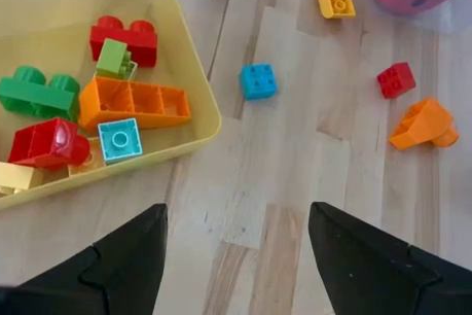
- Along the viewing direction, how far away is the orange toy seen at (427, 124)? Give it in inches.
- 14.8 inches.
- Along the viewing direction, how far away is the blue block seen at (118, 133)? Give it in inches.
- 11.3 inches.
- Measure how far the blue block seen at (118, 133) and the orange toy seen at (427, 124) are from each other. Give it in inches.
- 13.3 inches.
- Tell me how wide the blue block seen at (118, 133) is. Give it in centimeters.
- 3.2 centimeters.
